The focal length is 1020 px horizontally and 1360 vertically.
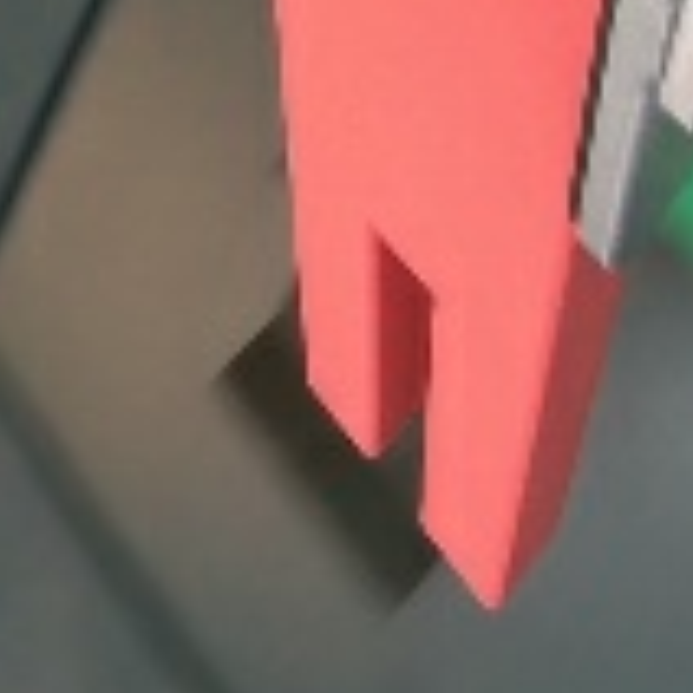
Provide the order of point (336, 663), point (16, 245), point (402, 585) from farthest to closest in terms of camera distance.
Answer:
point (16, 245) > point (336, 663) > point (402, 585)

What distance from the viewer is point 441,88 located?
0.15m

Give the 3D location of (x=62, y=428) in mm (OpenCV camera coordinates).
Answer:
(-160, 33, 592)

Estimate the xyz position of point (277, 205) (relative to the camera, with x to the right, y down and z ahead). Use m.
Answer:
(-0.034, -0.054, 0.517)

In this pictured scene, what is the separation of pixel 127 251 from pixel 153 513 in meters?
0.11

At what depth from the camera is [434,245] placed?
17.8 centimetres

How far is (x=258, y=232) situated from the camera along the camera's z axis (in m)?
0.52

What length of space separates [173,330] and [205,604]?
11.0cm

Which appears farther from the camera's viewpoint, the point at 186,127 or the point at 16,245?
the point at 16,245

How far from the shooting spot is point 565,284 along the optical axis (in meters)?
0.15

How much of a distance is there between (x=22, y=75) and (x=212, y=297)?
14.5cm

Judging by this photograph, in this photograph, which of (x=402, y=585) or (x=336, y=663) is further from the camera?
(x=336, y=663)

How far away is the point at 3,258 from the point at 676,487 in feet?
1.27

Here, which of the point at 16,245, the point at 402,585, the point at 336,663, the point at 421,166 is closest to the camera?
the point at 421,166

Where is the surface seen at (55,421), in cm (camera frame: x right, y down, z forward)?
(-16.5, 3.1, 59.4)

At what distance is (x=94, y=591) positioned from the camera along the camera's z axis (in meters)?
0.57

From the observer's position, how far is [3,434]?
59.7 centimetres

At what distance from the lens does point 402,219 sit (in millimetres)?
183

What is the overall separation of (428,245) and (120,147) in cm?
40.8

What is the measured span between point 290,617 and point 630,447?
18.8cm

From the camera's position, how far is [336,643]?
52.1cm

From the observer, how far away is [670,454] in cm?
43.7
